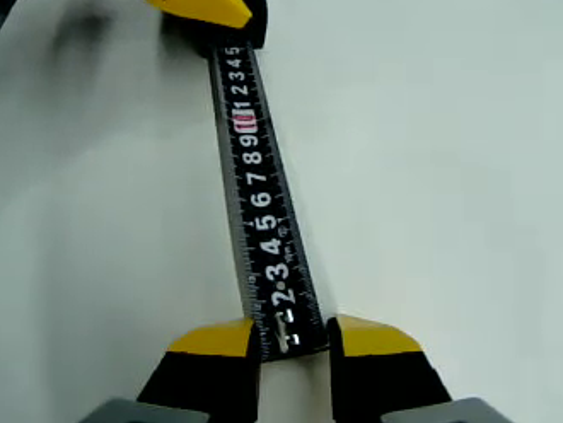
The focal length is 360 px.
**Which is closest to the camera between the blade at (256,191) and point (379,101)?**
The blade at (256,191)

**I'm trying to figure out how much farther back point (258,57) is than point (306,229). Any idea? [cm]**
3.8 centimeters

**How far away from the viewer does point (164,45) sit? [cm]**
19.4 centimeters

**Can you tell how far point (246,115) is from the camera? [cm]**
15.6 centimeters

